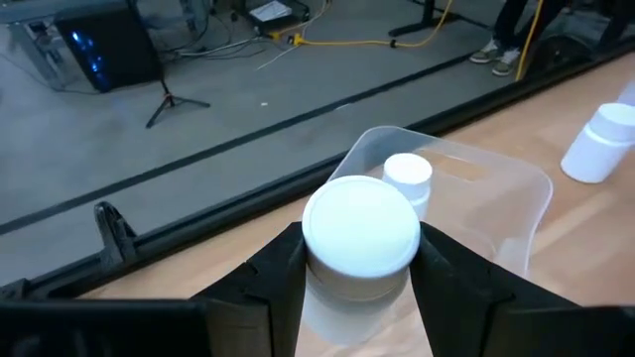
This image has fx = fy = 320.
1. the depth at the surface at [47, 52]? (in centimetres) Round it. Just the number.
226
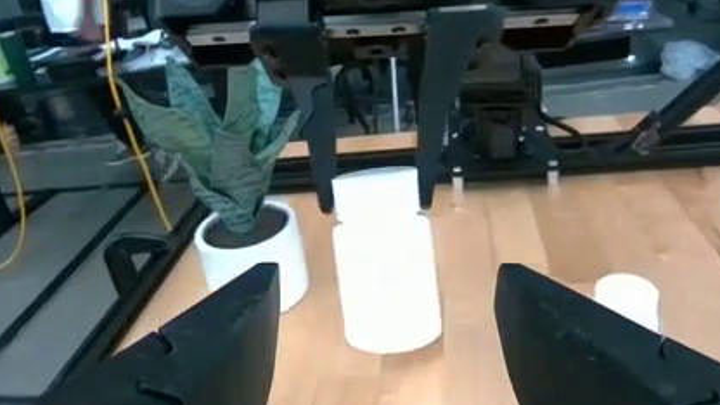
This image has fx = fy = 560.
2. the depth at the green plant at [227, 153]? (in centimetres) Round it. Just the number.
42
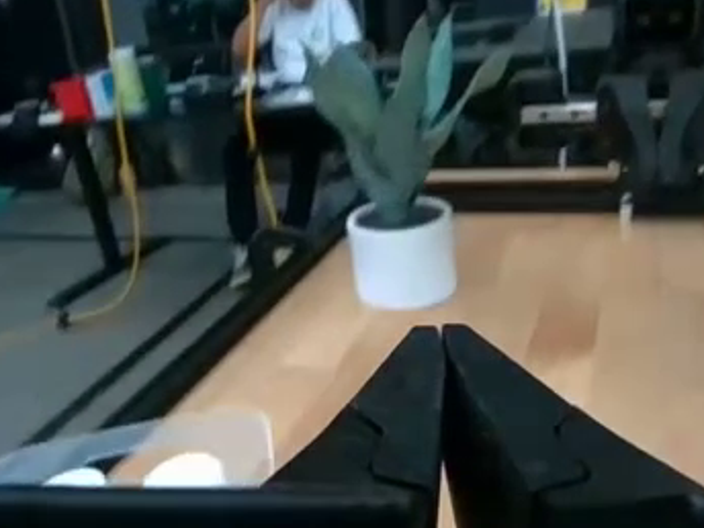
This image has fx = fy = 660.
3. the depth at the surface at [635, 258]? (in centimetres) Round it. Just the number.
61
